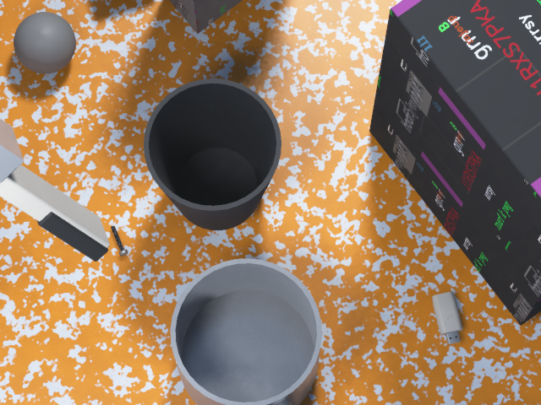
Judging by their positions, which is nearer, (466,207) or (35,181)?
(35,181)

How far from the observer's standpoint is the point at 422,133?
1089 mm

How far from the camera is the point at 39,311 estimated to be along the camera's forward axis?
117.4 centimetres

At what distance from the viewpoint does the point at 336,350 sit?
3.831ft

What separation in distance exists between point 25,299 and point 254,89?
200mm

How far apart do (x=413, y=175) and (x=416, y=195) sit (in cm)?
2.4

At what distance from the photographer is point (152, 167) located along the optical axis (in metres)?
1.095

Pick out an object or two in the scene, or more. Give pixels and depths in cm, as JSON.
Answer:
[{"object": "ball", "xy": [44, 42], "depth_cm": 117.9}, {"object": "plug", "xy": [447, 316], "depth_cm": 116.5}]

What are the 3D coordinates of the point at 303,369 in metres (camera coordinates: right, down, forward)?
(0.020, 0.104, 1.161)

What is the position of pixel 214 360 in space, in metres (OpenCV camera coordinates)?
(-0.035, 0.099, 1.162)

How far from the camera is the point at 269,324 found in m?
1.168

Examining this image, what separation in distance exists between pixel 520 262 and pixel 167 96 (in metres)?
0.229

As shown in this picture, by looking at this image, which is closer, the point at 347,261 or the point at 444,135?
the point at 444,135

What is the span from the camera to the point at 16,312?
1.174 metres

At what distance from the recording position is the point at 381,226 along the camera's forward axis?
1.188 metres

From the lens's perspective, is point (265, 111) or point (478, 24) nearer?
point (478, 24)

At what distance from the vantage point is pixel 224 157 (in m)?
1.196

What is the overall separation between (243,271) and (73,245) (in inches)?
12.26
